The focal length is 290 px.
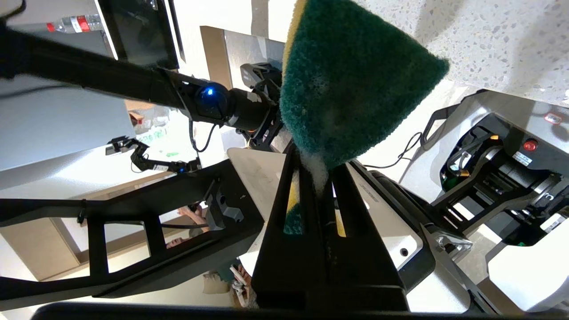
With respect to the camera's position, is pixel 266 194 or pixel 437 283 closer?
pixel 266 194

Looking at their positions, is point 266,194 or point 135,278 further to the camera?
point 266,194

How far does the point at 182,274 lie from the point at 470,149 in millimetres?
959

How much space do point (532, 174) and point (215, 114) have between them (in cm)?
85.4

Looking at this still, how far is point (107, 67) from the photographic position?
44.4 centimetres

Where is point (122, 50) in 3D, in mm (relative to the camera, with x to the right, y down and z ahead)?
(-712, -483, 1250)

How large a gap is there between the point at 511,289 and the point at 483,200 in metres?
0.307

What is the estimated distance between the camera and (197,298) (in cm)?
383.2

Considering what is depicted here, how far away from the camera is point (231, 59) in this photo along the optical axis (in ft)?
10.443

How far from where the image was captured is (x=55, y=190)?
2908 millimetres

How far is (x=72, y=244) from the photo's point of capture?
11.008 ft

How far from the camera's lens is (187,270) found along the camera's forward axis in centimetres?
23.8

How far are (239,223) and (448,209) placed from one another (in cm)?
79.7

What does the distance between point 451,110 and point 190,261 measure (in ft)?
3.142

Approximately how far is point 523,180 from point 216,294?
13.369 feet

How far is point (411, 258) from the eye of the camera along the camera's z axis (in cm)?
38.6

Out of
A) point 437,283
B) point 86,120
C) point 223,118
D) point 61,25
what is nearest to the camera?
point 437,283

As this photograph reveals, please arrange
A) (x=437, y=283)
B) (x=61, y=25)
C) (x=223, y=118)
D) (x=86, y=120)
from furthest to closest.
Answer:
(x=86, y=120) > (x=61, y=25) > (x=223, y=118) > (x=437, y=283)

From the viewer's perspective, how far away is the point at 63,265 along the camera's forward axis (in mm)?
3248

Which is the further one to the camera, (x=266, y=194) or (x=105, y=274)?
(x=266, y=194)

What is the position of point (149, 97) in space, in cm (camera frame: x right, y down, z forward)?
(-23.1, -10.8, 48.7)

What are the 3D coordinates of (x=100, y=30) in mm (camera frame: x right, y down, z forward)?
(-853, -601, 1320)

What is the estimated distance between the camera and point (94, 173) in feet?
9.948
